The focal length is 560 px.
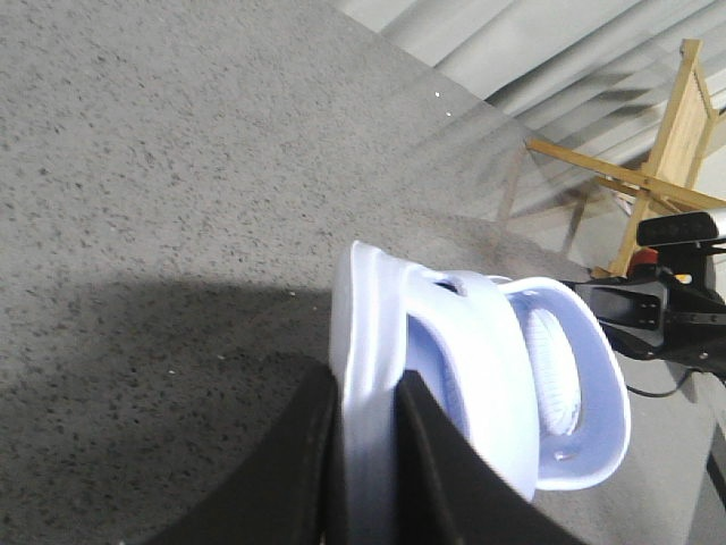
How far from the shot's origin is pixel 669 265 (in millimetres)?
449

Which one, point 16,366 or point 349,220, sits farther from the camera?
point 349,220

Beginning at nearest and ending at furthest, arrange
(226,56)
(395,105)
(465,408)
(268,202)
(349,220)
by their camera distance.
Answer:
1. (465,408)
2. (268,202)
3. (226,56)
4. (349,220)
5. (395,105)

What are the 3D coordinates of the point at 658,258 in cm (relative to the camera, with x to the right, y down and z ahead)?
(24.0, 0.7, 45.9)

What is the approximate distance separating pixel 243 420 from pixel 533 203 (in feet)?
2.187

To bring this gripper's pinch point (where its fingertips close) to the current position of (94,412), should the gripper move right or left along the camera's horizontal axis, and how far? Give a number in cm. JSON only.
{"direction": "left", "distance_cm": 9.6}

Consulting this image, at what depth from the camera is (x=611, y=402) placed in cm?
24.3

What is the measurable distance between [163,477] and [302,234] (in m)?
0.168

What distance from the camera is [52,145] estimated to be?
23.5 cm

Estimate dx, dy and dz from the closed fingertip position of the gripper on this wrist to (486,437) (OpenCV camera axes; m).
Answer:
(0.037, 0.023, 0.052)

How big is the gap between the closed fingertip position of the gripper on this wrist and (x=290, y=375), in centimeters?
17.8

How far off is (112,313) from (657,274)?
14.33 inches

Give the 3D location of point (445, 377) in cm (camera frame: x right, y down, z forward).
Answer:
(2.5, 3.9, 17.4)

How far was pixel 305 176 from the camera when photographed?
0.376 m

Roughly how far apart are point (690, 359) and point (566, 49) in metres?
0.524

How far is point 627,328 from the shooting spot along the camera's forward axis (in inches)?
15.52

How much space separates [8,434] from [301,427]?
0.141 meters

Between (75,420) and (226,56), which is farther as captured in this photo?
(226,56)

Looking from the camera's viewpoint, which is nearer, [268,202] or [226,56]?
[268,202]

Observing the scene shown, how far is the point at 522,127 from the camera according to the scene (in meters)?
0.972

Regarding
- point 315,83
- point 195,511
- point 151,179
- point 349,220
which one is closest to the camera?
point 195,511

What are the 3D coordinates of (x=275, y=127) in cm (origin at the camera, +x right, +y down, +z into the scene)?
(-5.9, -8.1, 37.2)

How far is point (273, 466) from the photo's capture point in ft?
0.251

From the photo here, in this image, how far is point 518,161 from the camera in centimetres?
86.0

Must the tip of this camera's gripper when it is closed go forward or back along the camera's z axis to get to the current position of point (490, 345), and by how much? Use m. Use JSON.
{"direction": "forward", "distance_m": 0.064}

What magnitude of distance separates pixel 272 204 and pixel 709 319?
30.1cm

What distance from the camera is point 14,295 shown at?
0.649ft
